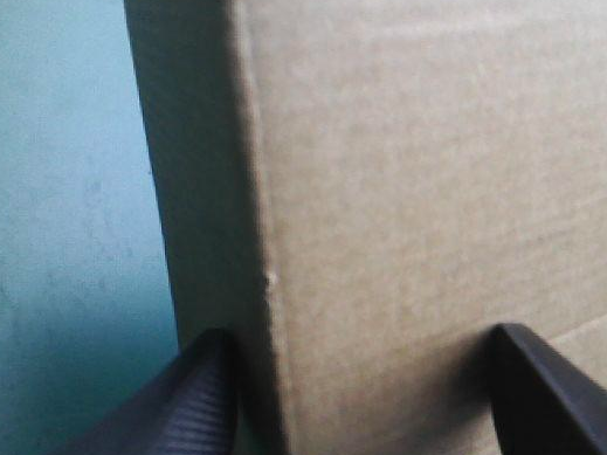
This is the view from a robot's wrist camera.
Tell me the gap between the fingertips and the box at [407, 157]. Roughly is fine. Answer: Roughly 5 cm.
